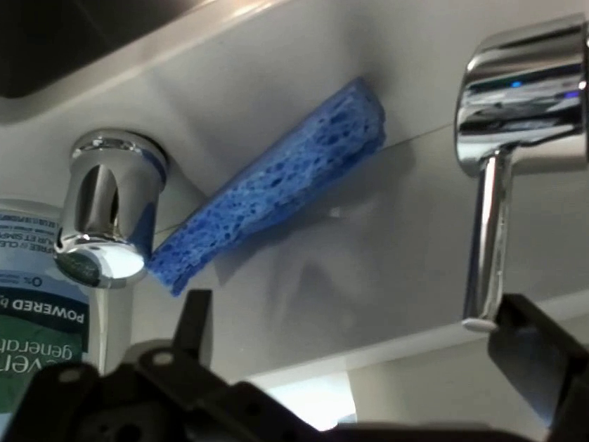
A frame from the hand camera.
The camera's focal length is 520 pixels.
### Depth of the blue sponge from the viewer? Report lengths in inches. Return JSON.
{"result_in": 7.3}

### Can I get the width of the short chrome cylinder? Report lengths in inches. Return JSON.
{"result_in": 1.6}

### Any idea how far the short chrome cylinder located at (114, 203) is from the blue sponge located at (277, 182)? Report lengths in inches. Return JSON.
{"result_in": 3.1}

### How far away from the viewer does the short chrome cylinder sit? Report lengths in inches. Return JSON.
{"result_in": 8.7}

